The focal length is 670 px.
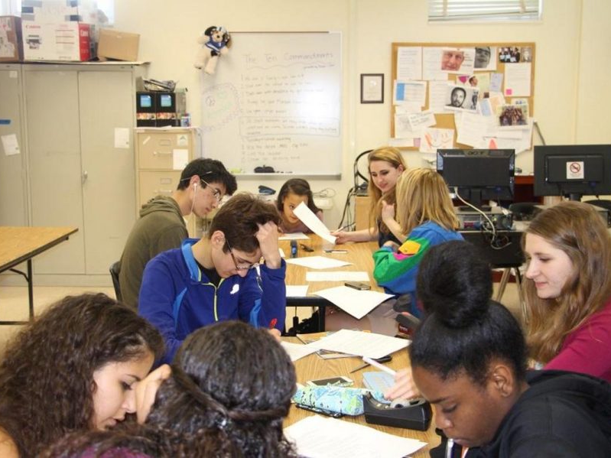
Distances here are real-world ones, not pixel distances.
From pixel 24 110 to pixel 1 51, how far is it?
53cm

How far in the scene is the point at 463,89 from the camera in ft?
20.0

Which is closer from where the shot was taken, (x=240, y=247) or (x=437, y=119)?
(x=240, y=247)

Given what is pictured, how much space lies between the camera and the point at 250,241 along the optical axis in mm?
2181

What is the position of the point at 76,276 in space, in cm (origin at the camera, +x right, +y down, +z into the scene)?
(-208, 43, 608)

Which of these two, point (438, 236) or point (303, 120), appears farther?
point (303, 120)

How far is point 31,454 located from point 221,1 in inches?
218

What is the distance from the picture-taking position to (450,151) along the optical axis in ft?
14.0

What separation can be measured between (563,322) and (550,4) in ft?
16.6

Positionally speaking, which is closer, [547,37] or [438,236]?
[438,236]

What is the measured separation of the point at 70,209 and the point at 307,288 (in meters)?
3.67

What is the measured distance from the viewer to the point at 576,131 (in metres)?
6.14

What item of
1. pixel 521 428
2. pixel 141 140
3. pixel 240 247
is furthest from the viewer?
pixel 141 140

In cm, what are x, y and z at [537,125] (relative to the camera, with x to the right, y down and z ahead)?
(213, -95, 616)

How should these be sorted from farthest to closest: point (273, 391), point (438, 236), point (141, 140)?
point (141, 140)
point (438, 236)
point (273, 391)

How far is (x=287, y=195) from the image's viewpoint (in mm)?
4660

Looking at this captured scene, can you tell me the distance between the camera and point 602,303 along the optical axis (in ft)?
5.88

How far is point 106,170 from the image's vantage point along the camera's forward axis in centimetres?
601

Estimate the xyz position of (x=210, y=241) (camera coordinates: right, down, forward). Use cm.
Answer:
(-32, 4, 225)

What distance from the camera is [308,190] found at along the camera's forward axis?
4715 mm

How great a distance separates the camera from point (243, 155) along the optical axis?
626 cm

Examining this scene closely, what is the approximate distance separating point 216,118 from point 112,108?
36.5 inches

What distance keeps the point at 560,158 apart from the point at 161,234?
2.79 metres
